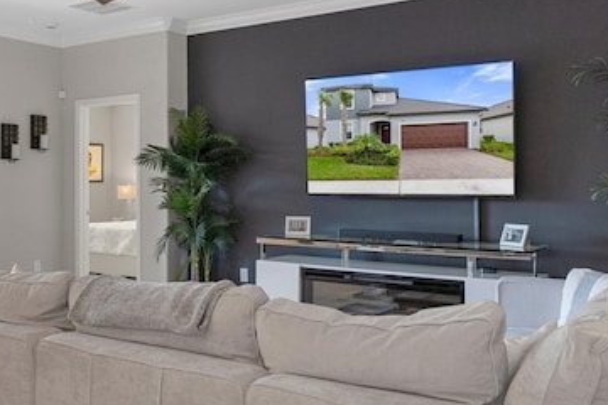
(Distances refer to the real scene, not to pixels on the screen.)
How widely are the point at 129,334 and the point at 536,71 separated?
368 centimetres

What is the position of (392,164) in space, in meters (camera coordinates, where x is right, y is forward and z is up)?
(0.66, 5.36, 0.28)

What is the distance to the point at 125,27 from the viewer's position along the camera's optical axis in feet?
21.2

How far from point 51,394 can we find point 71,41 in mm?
5419

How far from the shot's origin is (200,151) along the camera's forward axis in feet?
19.6

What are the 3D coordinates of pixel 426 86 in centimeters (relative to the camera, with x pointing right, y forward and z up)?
(87, 515, 83)

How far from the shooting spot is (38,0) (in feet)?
18.3

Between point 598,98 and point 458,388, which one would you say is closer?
point 458,388

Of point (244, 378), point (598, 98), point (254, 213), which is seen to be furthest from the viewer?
point (254, 213)

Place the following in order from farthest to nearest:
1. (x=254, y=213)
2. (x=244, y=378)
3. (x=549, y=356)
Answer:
(x=254, y=213) > (x=244, y=378) > (x=549, y=356)

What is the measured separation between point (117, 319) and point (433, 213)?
11.5 ft

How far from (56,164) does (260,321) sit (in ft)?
18.3

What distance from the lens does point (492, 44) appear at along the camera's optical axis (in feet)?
16.6

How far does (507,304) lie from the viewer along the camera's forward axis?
3.78 meters

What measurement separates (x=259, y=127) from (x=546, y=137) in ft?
7.78

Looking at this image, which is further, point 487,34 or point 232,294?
point 487,34

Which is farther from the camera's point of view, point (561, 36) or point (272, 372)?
point (561, 36)

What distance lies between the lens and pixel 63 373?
214cm

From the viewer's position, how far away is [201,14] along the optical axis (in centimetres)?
610

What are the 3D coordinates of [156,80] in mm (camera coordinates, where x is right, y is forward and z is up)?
(-1336, 6324, 1106)

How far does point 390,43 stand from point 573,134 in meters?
1.51

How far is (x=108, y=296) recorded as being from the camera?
87.8 inches

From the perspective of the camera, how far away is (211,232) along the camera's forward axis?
238 inches
